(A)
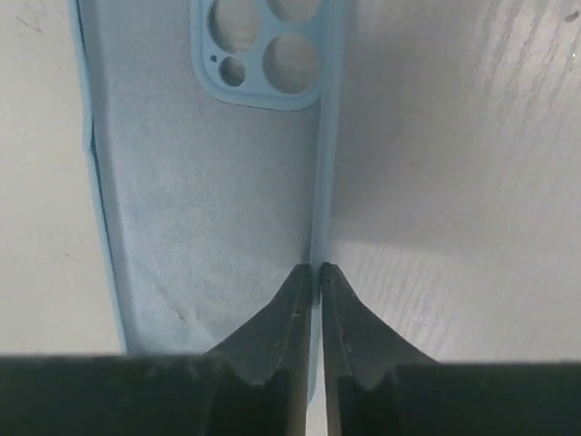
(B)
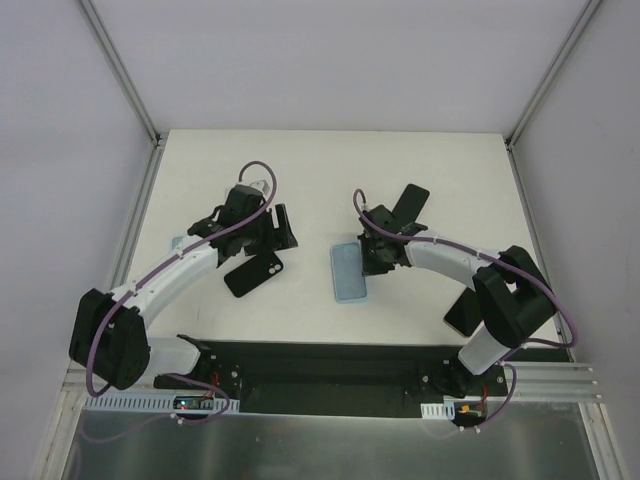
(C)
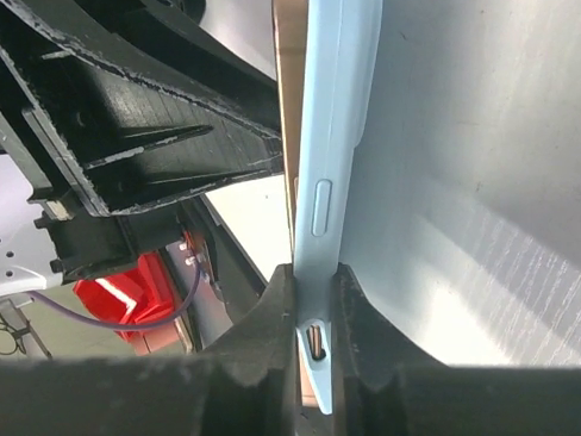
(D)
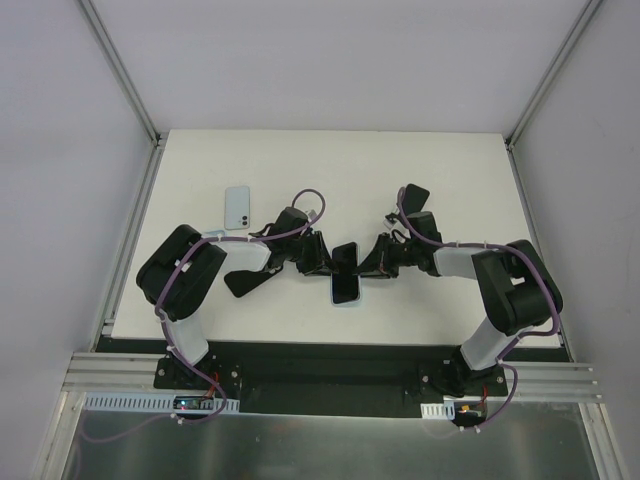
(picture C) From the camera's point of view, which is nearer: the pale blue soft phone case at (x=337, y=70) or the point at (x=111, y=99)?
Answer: pale blue soft phone case at (x=337, y=70)
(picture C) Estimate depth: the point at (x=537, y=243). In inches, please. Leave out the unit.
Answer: 4.5
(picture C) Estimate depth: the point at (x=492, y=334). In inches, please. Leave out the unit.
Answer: 5.6
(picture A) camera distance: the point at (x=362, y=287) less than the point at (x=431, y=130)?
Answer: No
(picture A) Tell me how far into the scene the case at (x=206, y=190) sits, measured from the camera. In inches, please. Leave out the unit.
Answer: 6.6
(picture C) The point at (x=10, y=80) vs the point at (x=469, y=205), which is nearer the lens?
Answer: point at (x=469, y=205)
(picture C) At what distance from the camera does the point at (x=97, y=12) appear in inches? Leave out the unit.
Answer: 6.4
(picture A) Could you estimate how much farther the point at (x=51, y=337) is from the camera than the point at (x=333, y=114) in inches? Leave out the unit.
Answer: 3.5
